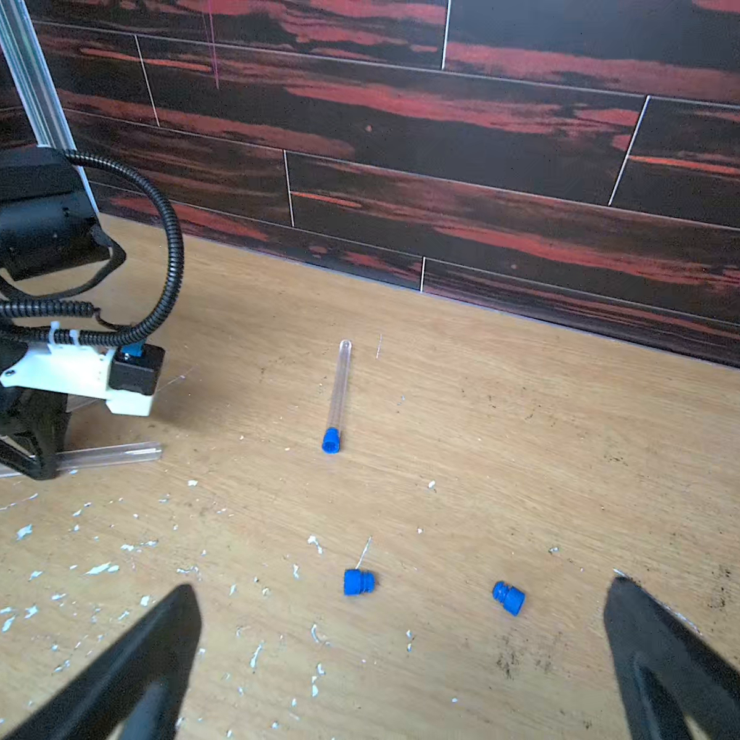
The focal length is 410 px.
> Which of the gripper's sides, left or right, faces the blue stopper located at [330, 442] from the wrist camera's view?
left
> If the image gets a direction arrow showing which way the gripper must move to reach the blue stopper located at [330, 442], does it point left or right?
left
